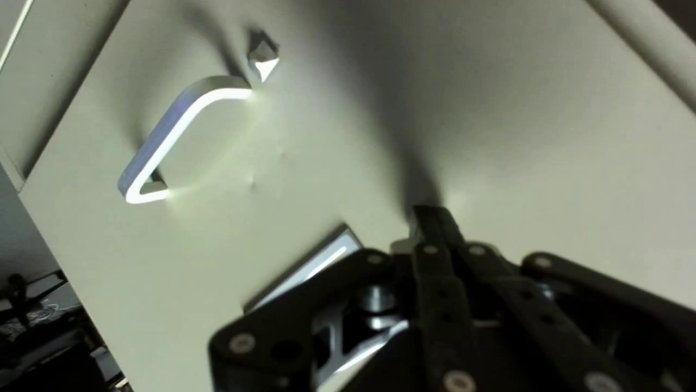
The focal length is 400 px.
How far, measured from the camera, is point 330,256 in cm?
21.2

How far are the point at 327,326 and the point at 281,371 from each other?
16mm

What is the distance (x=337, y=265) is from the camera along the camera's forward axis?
0.382ft

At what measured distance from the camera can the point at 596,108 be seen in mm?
150

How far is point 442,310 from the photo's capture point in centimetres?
9.1

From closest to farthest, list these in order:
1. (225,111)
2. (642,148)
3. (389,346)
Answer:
(389,346) < (642,148) < (225,111)

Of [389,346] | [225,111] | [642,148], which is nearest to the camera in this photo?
[389,346]

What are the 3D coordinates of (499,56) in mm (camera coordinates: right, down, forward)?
(59, -56, 158)

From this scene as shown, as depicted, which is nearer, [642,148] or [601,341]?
[601,341]

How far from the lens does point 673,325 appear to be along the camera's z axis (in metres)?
0.09

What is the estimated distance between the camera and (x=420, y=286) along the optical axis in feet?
0.33

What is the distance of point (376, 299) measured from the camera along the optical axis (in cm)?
12.0

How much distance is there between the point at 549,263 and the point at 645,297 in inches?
0.93

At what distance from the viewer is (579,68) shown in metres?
0.15

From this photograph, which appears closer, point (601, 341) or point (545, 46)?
point (601, 341)

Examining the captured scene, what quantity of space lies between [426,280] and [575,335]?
3.5cm

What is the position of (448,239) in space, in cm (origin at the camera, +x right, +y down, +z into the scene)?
(3.4, 1.4, 13.8)

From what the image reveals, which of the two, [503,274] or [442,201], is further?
[442,201]

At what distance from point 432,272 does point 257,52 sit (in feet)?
0.45

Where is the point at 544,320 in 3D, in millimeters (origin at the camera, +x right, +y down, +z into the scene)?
(43, 27, 88)

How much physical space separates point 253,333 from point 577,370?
0.07 metres

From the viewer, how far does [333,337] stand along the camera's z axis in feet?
0.34
